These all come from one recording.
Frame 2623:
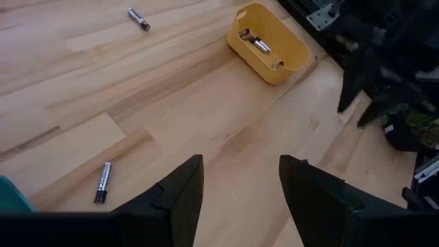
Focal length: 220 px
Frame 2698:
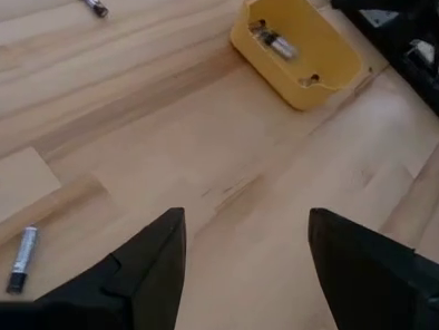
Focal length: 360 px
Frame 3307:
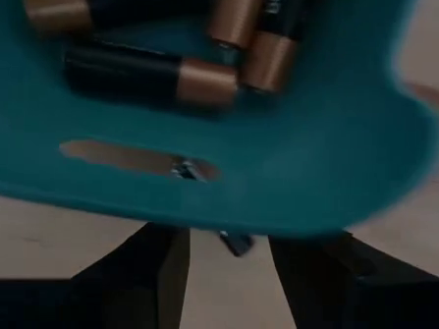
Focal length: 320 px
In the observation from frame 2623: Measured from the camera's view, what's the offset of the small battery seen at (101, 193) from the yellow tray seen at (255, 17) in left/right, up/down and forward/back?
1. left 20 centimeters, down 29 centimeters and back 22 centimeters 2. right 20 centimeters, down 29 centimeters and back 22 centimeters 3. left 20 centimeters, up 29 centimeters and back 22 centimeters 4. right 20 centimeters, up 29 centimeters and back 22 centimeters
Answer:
1. left 20 centimeters, down 29 centimeters and back 22 centimeters
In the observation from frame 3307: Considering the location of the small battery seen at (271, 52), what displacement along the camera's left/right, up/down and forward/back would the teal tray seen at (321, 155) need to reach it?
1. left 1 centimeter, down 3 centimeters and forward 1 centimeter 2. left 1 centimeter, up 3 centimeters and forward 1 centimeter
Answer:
2. left 1 centimeter, up 3 centimeters and forward 1 centimeter
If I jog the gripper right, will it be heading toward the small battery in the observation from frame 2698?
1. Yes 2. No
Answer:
2. No
